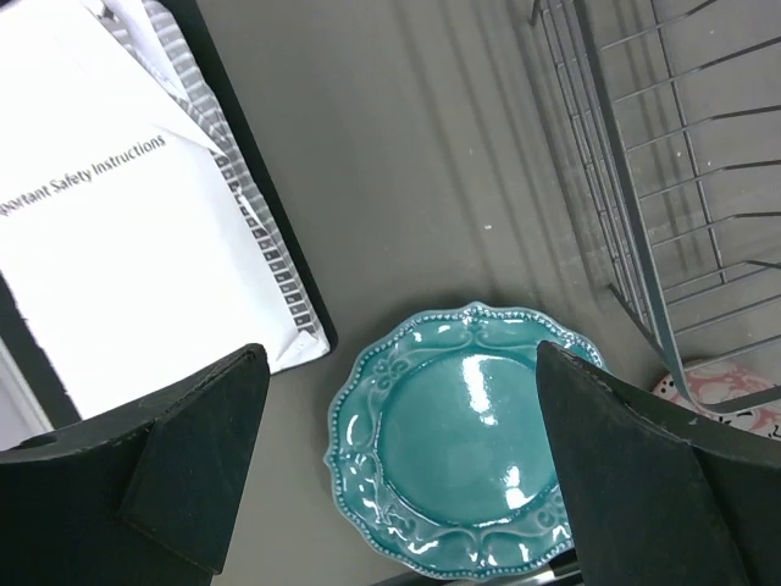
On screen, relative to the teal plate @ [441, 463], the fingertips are higher.
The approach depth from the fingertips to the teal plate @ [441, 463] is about 4.4 centimetres.
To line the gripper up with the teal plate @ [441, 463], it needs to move 3.0 centimetres to the right.
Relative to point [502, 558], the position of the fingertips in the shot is higher.
